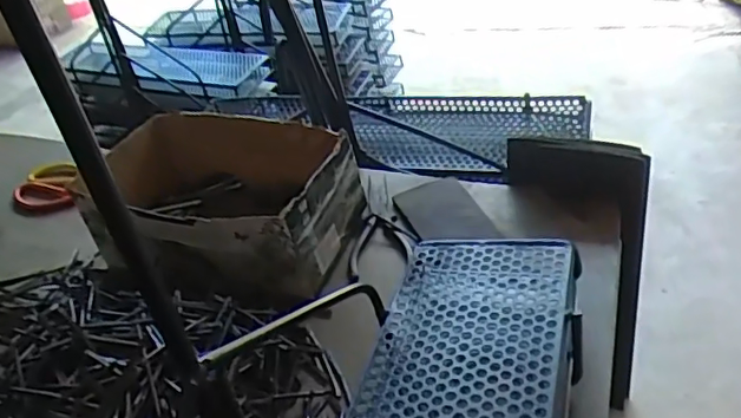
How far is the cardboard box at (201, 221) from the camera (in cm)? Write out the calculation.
Edges: (73, 183), (353, 239)
Real size ≈ 32.9 cm
Size in the image = √((353 − 73)² + (239 − 183)²) = 286 px
Focal length ≈ 670 px
Depth = focal length × real size / size in the image = 670 × 32.9 / 286 = 77.1 cm
